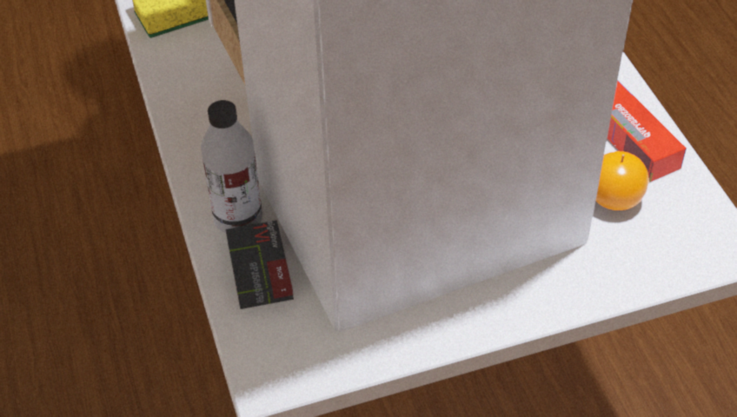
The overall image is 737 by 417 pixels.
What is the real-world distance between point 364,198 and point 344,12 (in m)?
0.225

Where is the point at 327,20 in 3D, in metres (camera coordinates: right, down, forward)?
(-0.033, -0.149, 0.942)

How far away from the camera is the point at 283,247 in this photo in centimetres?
133.1

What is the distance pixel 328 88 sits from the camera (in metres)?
0.995

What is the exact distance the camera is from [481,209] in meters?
1.202

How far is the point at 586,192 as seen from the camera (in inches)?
49.45

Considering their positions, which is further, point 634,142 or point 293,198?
point 634,142

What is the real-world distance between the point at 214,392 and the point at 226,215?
2.227ft

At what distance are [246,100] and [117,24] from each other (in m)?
1.160

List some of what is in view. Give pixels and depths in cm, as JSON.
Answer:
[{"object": "box", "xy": [259, 264], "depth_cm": 128.5}]

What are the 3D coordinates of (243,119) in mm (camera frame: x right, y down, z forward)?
(-155, -110, 1470)

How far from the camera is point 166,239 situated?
2.147m

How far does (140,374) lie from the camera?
195.2 centimetres

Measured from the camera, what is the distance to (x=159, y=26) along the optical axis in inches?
61.80

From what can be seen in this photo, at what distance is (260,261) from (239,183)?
88 mm

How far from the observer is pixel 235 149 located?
1255 mm

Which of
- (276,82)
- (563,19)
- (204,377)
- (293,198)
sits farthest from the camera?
(204,377)

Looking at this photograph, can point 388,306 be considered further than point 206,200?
No
